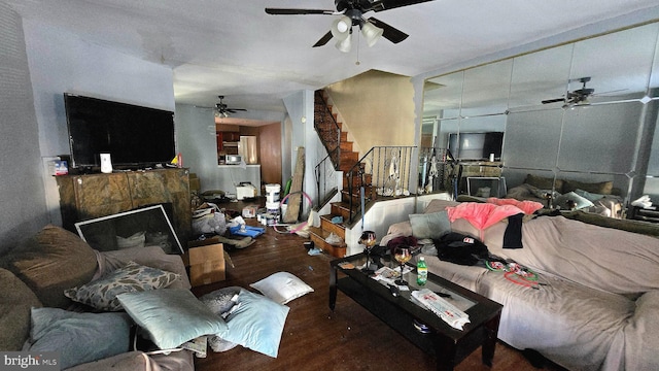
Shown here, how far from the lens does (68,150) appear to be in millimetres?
2576

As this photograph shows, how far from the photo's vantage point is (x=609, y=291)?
1.88 meters

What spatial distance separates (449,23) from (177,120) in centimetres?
636

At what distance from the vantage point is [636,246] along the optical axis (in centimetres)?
183

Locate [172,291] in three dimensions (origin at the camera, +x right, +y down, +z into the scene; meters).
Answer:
(-1.03, 0.69, 1.61)

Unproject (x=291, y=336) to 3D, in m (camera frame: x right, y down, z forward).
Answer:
(-0.31, 1.23, 2.00)

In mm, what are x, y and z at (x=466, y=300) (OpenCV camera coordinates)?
(986, 823, 1762)

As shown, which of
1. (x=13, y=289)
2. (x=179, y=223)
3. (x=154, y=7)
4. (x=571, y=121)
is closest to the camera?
(x=13, y=289)

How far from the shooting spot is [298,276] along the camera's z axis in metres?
2.96

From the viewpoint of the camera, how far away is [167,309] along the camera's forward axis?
1.39m

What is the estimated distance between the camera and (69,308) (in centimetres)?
149

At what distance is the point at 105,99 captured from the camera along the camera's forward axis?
9.31ft

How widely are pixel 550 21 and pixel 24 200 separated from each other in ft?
15.8

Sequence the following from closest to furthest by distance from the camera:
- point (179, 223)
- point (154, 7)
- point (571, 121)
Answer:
point (154, 7) < point (571, 121) < point (179, 223)

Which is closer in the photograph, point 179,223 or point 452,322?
point 452,322

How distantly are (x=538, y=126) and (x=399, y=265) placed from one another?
7.03ft

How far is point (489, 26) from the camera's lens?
2.26m

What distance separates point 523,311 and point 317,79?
382 centimetres

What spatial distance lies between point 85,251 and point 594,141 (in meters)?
4.31

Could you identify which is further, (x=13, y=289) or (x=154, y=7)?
(x=154, y=7)

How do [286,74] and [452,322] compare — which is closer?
[452,322]

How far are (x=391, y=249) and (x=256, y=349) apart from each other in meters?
1.47

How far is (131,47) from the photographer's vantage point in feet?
9.25
